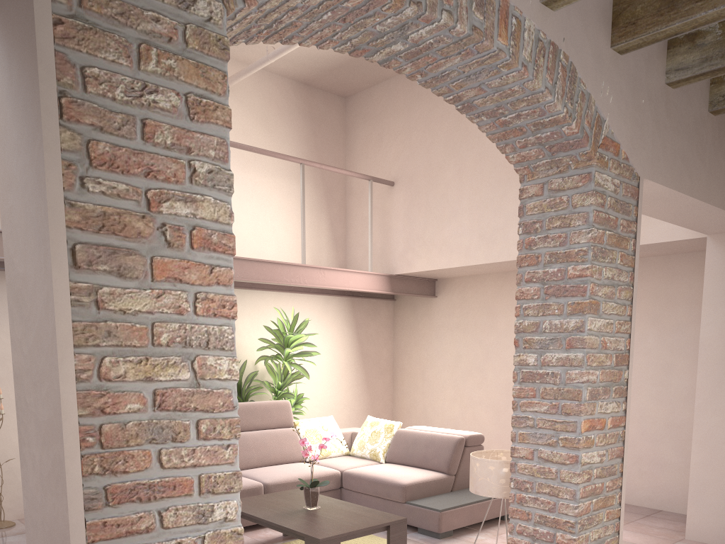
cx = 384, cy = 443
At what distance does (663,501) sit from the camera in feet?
18.9

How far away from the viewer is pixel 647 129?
305cm

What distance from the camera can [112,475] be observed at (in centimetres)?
152

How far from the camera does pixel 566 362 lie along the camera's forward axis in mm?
2970

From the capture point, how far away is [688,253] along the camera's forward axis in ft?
17.7

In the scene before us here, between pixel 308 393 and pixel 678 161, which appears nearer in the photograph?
pixel 678 161

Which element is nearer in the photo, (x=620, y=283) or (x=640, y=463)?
(x=620, y=283)

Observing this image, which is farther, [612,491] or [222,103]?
[612,491]

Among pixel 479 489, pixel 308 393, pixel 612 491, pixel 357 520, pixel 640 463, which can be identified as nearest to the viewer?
pixel 612 491

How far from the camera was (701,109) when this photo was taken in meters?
3.43

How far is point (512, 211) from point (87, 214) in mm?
5041

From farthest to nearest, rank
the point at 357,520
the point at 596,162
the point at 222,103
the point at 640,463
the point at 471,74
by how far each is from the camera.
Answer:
the point at 640,463
the point at 357,520
the point at 596,162
the point at 471,74
the point at 222,103

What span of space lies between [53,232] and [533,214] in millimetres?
2271

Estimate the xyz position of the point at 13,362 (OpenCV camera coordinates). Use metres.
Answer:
(-0.97, -0.21, 1.67)

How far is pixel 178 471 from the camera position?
1.63 m

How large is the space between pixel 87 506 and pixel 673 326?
529 cm

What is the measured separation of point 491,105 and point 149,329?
1.89m

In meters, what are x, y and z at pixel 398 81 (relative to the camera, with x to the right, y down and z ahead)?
(0.15, -3.77, 6.70)

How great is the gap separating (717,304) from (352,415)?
4.28 metres

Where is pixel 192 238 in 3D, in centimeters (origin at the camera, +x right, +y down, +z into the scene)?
(-47, -51, 158)

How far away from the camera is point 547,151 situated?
286 cm

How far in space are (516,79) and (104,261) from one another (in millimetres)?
1798

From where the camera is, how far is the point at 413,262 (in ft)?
22.3
